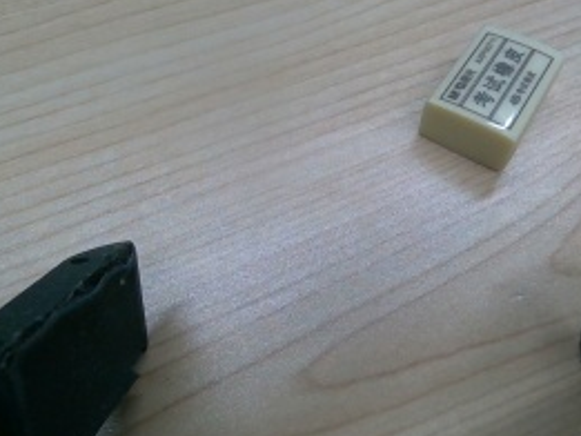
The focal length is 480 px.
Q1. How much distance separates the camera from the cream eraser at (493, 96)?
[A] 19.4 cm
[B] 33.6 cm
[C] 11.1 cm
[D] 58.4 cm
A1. C

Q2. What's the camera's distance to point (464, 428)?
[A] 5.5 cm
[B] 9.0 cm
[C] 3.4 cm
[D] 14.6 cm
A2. B

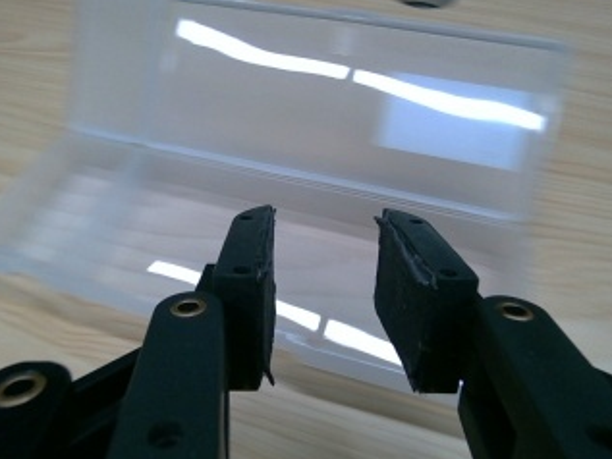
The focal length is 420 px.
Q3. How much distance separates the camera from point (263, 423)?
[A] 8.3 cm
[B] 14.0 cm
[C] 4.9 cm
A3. B

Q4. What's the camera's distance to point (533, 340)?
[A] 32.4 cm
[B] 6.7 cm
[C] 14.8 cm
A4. B

